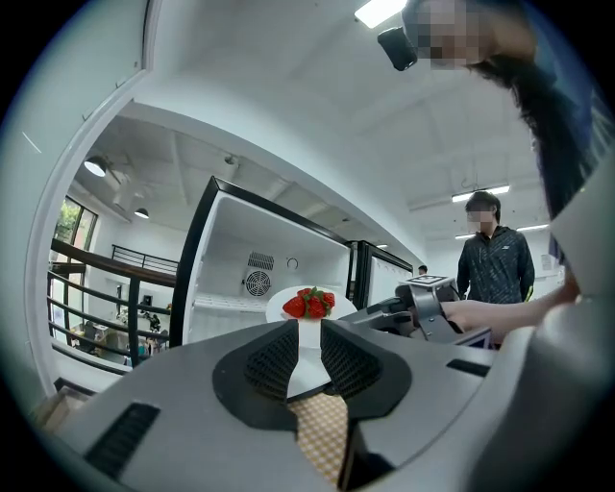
What distance separates the spot at pixel x=404, y=291 from the camera?
~0.178 meters
How far back from the lens is the strawberries seen at x=309, y=305? (Use "none" if it's out of view.)
~0.222 meters
please estimate depth for the spot at pixel x=312, y=151
~1.550 meters
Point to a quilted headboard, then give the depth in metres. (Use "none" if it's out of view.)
none
